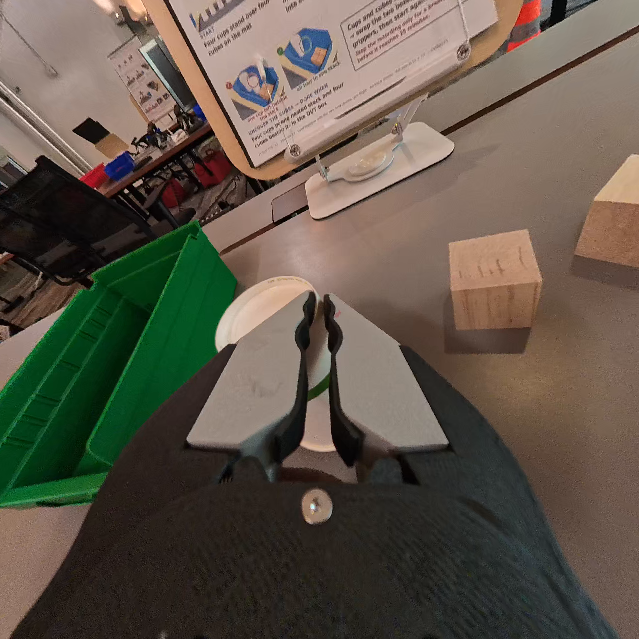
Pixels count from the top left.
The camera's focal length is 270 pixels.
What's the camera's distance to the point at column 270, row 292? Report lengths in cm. about 16.1cm
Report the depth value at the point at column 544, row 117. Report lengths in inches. about 13.1in
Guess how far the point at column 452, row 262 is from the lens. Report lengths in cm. about 20.1cm
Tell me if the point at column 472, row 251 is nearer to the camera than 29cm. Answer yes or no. yes
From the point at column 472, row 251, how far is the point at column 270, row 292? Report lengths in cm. about 15.1cm
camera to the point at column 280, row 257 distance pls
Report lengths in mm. about 407mm
